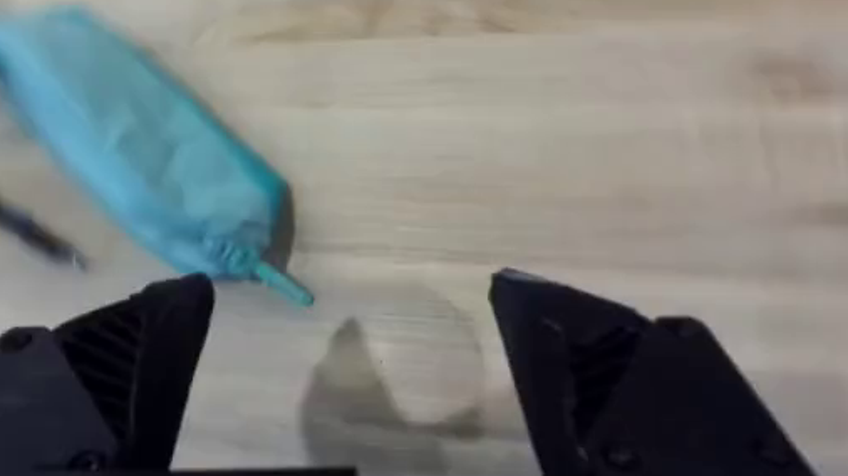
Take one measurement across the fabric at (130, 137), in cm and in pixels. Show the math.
True size: about 22.7 cm
Edge pixels: (0, 17), (310, 302)
Size in pixels = sqrt((310 - 0)^2 + (302 - 17)^2) = 421 px
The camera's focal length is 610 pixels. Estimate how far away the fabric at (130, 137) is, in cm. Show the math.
Distance from the camera = focal length * true size / size in pixels = 610 * 22.7 / 421 = 32.9 cm
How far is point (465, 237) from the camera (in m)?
0.331
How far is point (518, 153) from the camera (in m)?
0.335
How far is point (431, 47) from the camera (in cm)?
36.2
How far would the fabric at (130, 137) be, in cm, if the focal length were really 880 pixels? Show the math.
Distance from the camera = focal length * true size / size in pixels = 880 * 22.7 / 421 = 47.4 cm
